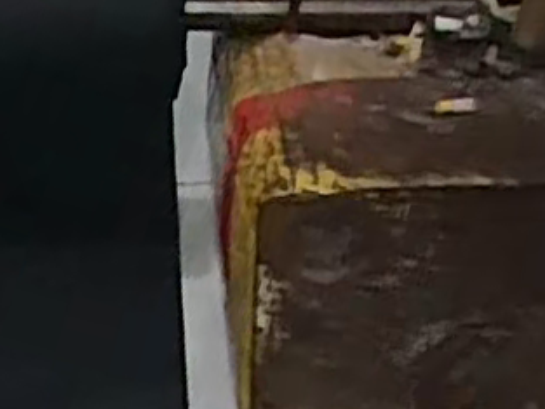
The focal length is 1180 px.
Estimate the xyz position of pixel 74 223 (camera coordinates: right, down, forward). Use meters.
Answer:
(-0.150, 0.015, 0.891)

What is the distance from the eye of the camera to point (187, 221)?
104.6cm

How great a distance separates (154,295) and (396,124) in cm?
31.6

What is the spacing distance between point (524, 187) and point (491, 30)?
12.8 cm

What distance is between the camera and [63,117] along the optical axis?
0.838 m

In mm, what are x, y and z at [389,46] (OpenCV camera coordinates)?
(74, -101, 749)

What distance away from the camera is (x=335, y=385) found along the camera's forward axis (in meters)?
0.695

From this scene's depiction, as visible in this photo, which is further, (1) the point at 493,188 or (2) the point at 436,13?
(2) the point at 436,13

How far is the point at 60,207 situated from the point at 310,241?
306mm

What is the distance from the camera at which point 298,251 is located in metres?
0.642

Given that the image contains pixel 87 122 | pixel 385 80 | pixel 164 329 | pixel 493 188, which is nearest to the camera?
pixel 493 188

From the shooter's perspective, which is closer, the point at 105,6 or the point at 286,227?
the point at 286,227

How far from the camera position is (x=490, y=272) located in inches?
25.70

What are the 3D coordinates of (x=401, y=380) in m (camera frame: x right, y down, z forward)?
(0.076, 0.104, 0.696)

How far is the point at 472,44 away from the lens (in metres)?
0.714

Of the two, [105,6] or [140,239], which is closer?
[105,6]

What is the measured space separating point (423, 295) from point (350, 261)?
0.157ft

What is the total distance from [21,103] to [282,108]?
251 mm

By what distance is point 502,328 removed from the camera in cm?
67.2

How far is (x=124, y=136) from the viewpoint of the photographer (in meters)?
0.837

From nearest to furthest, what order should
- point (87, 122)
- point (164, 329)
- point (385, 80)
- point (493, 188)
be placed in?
1. point (493, 188)
2. point (385, 80)
3. point (87, 122)
4. point (164, 329)

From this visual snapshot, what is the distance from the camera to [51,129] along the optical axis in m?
0.847

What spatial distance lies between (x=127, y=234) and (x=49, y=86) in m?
0.138
